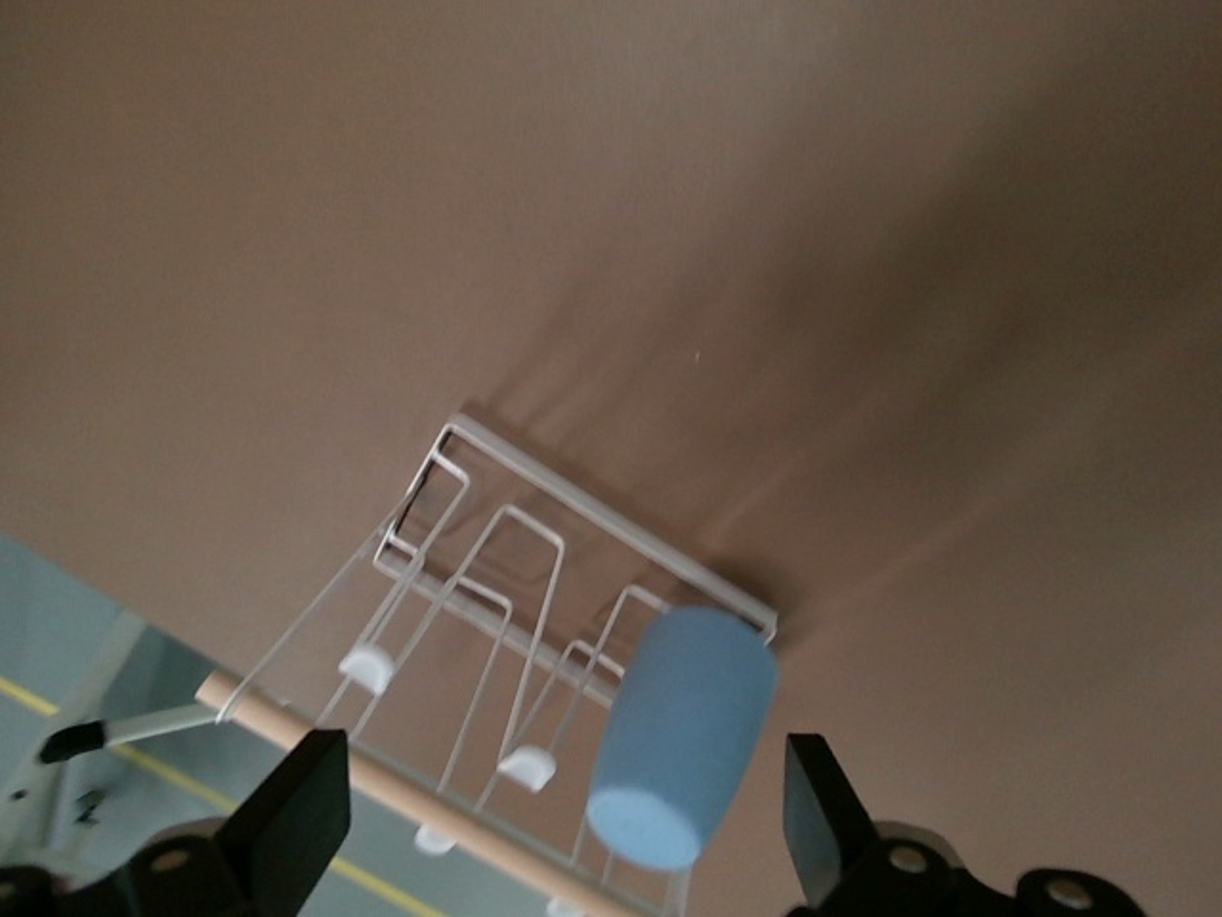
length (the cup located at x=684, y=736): 127 mm
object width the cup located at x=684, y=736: 70 mm
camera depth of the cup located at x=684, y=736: 334 mm
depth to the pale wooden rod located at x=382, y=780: 322 mm
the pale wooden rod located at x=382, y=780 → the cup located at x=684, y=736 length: 134 mm
